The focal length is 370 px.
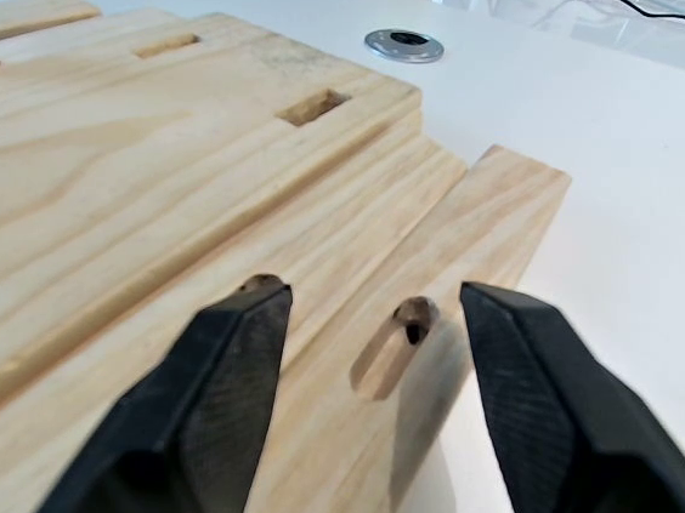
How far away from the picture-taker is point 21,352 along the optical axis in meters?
0.08

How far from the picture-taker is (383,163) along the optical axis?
146mm

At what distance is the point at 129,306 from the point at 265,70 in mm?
130

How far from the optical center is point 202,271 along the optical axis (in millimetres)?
105

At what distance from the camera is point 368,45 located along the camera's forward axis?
292 millimetres

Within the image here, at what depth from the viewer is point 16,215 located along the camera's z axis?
0.11 meters

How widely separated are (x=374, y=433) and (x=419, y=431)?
1.1cm

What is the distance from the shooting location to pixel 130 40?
0.19 metres

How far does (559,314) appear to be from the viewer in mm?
68

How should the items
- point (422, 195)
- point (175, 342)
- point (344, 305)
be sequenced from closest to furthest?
point (175, 342)
point (344, 305)
point (422, 195)

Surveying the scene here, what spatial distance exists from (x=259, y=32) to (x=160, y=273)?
0.542ft

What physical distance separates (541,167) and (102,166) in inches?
6.31

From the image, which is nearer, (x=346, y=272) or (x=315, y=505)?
(x=315, y=505)

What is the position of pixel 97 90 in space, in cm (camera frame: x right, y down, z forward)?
(-9.6, -6.5, 15.5)

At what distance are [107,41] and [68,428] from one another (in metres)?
0.18

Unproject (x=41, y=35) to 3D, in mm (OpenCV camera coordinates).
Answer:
(-144, -106, 191)

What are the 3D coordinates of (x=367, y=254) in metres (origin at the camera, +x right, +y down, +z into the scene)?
(0.008, -0.001, 0.115)

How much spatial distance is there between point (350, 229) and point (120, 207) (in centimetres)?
6.8

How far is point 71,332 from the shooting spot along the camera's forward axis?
0.09m

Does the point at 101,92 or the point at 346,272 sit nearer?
the point at 346,272

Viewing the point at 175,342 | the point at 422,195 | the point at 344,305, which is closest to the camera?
the point at 175,342

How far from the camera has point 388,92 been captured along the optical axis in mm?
175

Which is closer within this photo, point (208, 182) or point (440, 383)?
point (440, 383)
